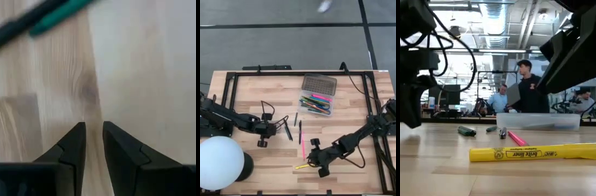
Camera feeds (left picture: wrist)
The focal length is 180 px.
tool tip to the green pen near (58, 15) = 82 millimeters
